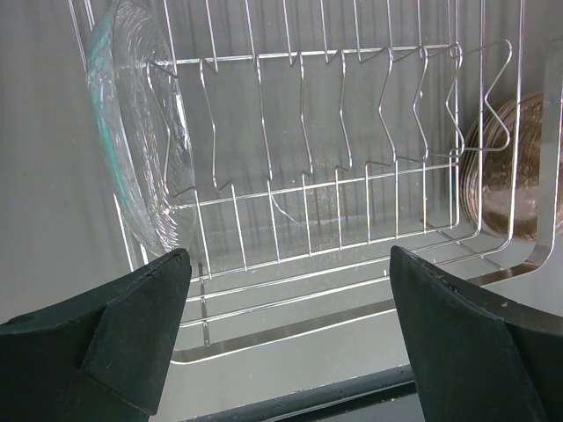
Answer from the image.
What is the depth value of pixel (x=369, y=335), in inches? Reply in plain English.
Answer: Pixel (x=369, y=335) appears at a camera distance of 14.8 inches.
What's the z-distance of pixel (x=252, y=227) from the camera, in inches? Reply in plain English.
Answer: From the viewpoint of this photo, pixel (x=252, y=227) is 12.5 inches away.
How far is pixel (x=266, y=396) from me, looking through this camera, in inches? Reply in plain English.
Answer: Relative to the camera, pixel (x=266, y=396) sits at a depth of 14.0 inches.
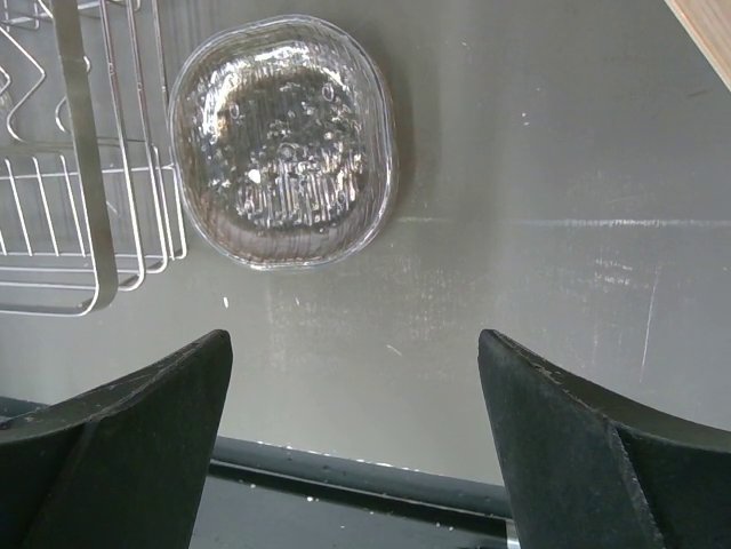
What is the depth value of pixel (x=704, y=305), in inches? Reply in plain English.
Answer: Pixel (x=704, y=305) appears at a camera distance of 9.7 inches.
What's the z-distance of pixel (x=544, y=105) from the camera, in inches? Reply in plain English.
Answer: From the viewpoint of this photo, pixel (x=544, y=105) is 9.8 inches away.
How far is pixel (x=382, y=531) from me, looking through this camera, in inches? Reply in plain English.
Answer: Relative to the camera, pixel (x=382, y=531) sits at a depth of 13.5 inches.
